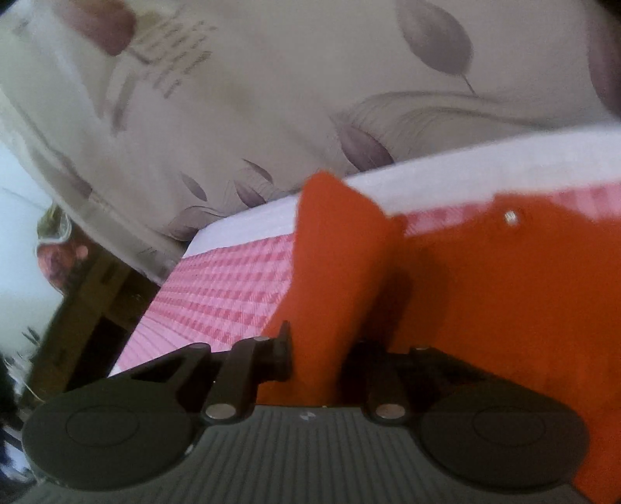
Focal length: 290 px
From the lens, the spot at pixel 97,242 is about 84.3 centimetres away.
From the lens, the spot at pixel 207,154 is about 37.4 centimetres away.
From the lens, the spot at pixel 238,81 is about 25.4 centimetres away.
